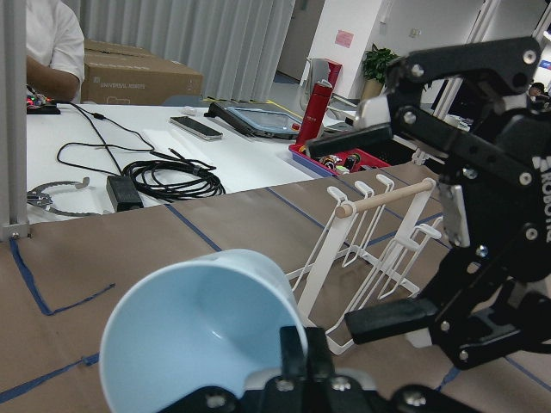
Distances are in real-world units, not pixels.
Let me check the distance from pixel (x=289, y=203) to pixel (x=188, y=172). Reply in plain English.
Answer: A string stretched from pixel (x=289, y=203) to pixel (x=188, y=172) would measure 0.298m.
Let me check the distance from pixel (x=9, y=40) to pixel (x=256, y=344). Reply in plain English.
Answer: A string stretched from pixel (x=9, y=40) to pixel (x=256, y=344) would measure 0.385m.
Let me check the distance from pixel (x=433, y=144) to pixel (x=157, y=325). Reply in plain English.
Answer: A string stretched from pixel (x=433, y=144) to pixel (x=157, y=325) would measure 0.149m.
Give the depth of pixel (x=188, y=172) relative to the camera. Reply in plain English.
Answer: Looking through the camera, pixel (x=188, y=172) is about 0.973m away.
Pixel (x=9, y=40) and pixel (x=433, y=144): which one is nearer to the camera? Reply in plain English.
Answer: Of the two, pixel (x=9, y=40) and pixel (x=433, y=144), the one nearest the camera is pixel (x=433, y=144).
